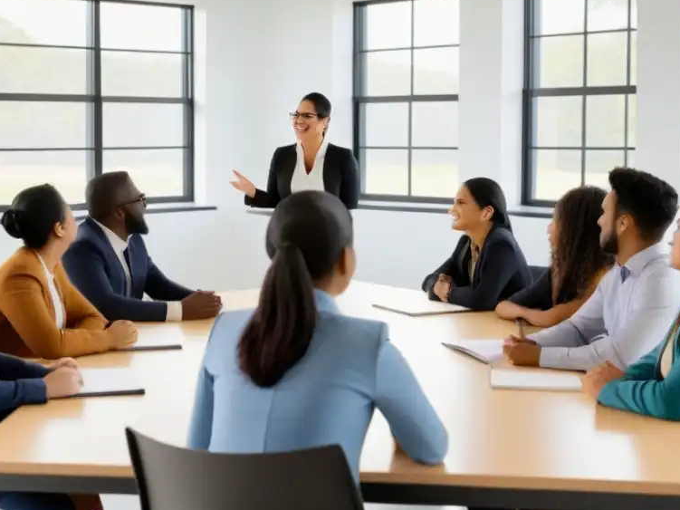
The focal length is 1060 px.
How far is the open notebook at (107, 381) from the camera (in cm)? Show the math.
Opposite edges: (76, 394), (145, 392)
Physical size ≈ 17.8 cm
Size in pixels = sqrt((145 - 76)^2 + (394 - 392)^2) = 69 px
Depth = focal length * physical size / size in pixels = 1060 * 17.8 / 69 = 273.4 cm
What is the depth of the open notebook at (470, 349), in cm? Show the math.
Opposite edges: (442, 343), (503, 343)
Physical size ≈ 18.2 cm
Size in pixels = 503 - 442 = 61 px
Depth = focal length * physical size / size in pixels = 1060 * 18.2 / 61 = 316.3 cm
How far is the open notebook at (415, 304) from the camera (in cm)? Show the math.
Opposite edges: (372, 303), (470, 310)
Physical size ≈ 37.9 cm
Size in pixels = sqrt((470 - 372)^2 + (310 - 303)^2) = 98 px
Depth = focal length * physical size / size in pixels = 1060 * 37.9 / 98 = 409.9 cm
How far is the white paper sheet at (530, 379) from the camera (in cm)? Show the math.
Opposite edges: (490, 377), (582, 381)
Physical size ≈ 24.1 cm
Size in pixels = sqrt((582 - 490)^2 + (381 - 377)^2) = 92 px
Depth = focal length * physical size / size in pixels = 1060 * 24.1 / 92 = 277.7 cm
